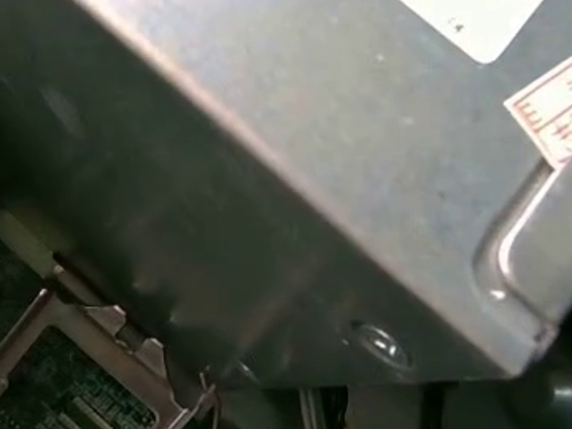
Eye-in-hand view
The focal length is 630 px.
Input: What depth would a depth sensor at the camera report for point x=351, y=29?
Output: 50 mm
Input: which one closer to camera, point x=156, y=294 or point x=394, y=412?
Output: point x=156, y=294
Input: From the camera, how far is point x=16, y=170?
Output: 122 mm
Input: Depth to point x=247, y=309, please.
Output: 81 mm
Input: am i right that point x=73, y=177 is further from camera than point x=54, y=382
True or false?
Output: false
